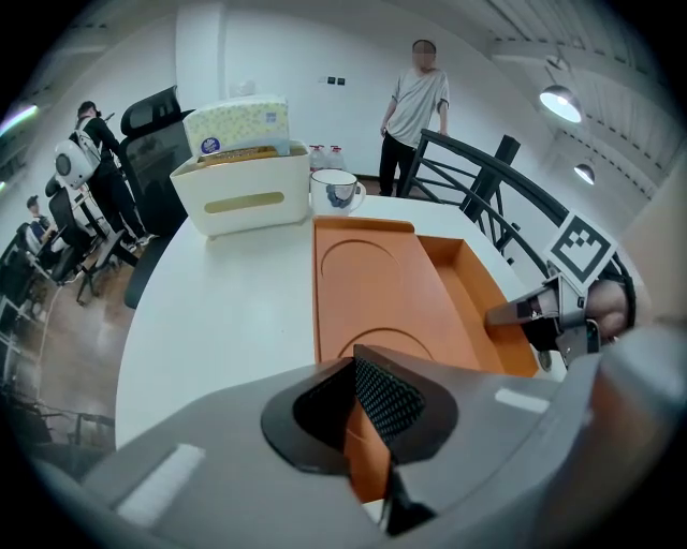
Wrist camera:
### Can you tell me whether the surface at 233,356 or the surface at 453,339 is closer to the camera?
The surface at 453,339.

### How far from the camera would you say the surface at 378,339 is? A rough figure will do. Write numbers in words.
Twelve centimetres.

### Which is the far one, the surface at 239,180 or the lid seen at 377,291?
The surface at 239,180.

